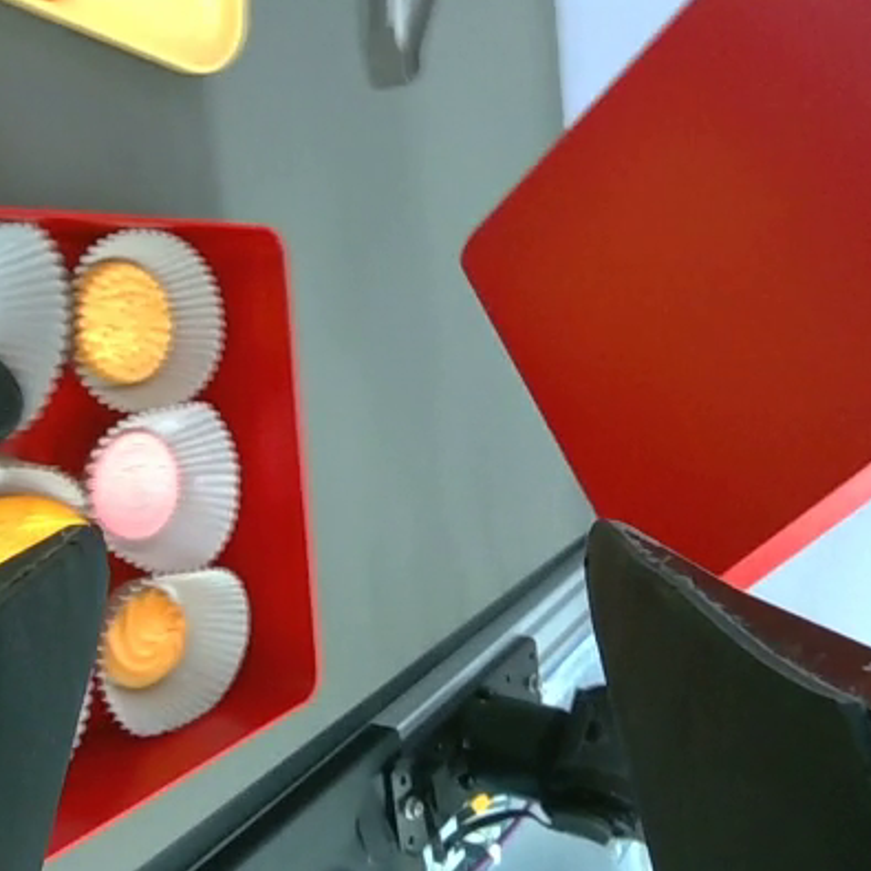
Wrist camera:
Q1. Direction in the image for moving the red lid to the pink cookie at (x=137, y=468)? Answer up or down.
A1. down

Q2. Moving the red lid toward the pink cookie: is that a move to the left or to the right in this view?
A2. left

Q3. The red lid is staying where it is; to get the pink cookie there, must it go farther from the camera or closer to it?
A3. closer

